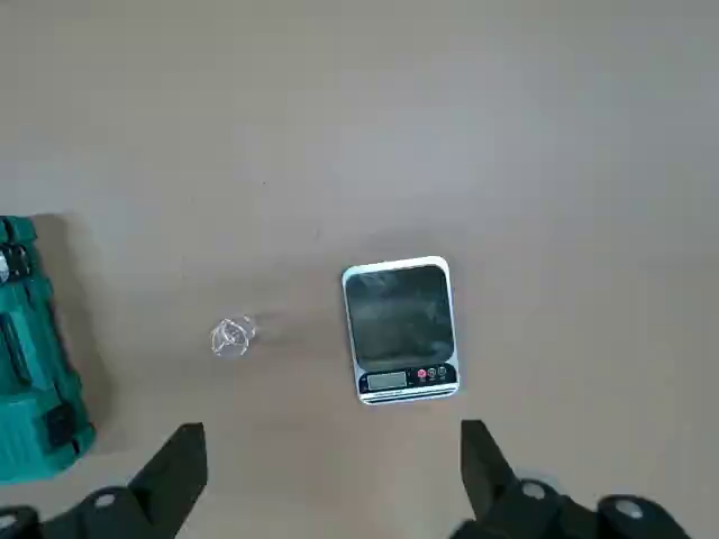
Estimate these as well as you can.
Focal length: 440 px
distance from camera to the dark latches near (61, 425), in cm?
Its depth is about 57.7 cm.
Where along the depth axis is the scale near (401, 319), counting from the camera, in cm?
Its depth is about 59.6 cm.
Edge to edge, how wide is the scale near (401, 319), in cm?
Looks like 14.3 cm.
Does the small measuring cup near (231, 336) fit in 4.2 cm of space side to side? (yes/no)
No.
